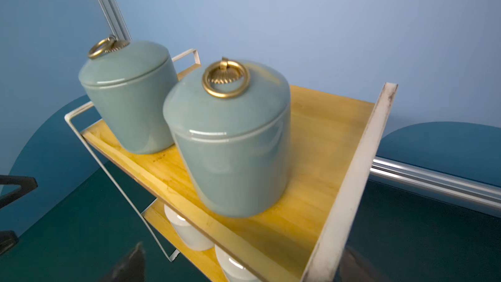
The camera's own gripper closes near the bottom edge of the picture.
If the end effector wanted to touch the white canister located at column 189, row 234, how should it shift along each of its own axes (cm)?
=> left: 6.6 centimetres; down: 13.8 centimetres; forward: 14.1 centimetres
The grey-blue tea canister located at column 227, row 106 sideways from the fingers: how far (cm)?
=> left: 0.6 centimetres
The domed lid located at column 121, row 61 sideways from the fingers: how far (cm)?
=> left: 9.2 centimetres
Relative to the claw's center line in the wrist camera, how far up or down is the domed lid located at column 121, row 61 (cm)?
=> up: 7.0 centimetres
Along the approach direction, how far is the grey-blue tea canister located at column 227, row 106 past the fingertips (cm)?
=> ~3.7 centimetres
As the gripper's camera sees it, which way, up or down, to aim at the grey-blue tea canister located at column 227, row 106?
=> up
